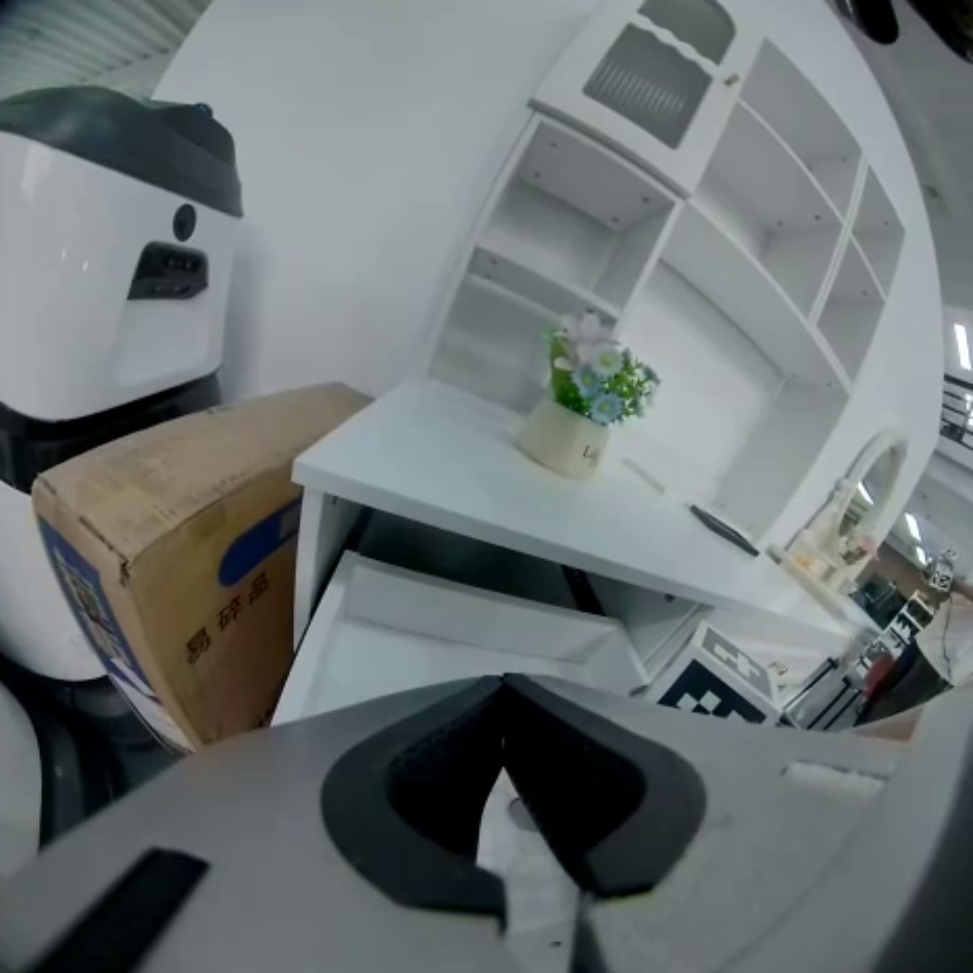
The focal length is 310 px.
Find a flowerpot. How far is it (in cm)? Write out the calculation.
Position in the image: (569, 438)
Edge pixels: (523, 420), (599, 460)
Size in pixels = sqrt((599 - 523)^2 + (460 - 420)^2) = 86 px
Physical size: about 11.3 cm
Depth = focal length * physical size / size in pixels = 310 * 11.3 / 86 = 40.7 cm
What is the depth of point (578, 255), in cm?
58.9
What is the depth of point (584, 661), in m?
0.396
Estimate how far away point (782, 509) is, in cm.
72.4
